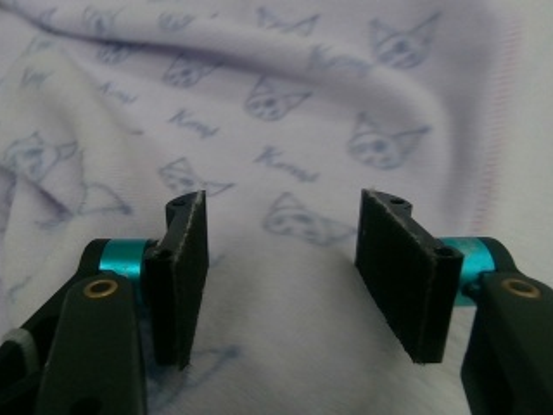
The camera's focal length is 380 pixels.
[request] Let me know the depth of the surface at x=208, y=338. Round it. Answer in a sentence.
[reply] The depth is 5 inches.
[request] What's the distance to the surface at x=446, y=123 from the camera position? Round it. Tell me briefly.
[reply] 6 inches.
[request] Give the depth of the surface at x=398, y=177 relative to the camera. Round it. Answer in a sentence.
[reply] The surface at x=398, y=177 sits about 6 inches away.
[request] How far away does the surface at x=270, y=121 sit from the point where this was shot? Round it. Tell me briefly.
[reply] Close to 6 inches.
